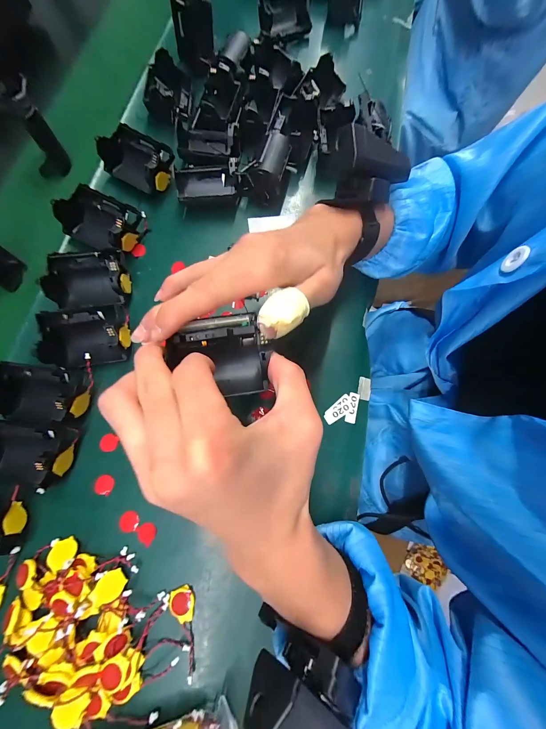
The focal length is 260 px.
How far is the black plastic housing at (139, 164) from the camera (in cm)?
30.9
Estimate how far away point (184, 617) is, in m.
0.207
